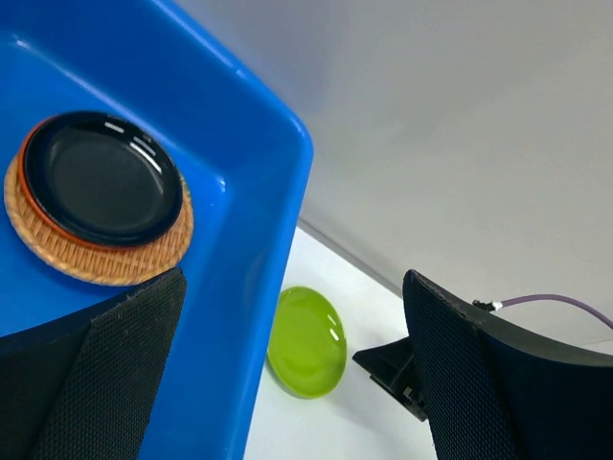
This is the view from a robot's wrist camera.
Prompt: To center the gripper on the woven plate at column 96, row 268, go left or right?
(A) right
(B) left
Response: B

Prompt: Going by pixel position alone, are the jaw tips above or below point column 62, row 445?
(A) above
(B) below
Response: A

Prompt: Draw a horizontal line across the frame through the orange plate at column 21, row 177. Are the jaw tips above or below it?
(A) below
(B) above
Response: A

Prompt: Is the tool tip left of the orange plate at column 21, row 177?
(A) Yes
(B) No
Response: B

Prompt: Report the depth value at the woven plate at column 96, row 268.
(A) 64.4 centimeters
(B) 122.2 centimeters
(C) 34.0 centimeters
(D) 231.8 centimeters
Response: C

